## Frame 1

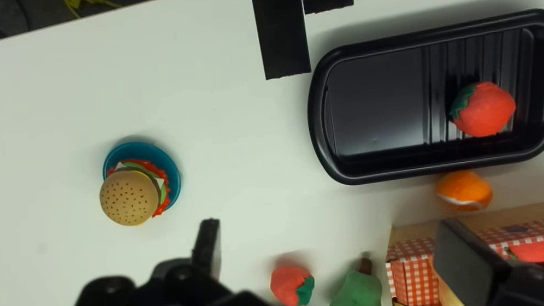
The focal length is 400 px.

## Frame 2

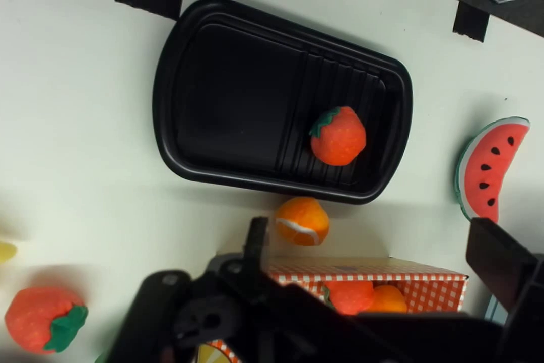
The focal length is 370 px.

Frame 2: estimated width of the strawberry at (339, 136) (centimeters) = 6
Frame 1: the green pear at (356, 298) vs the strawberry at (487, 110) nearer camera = strawberry
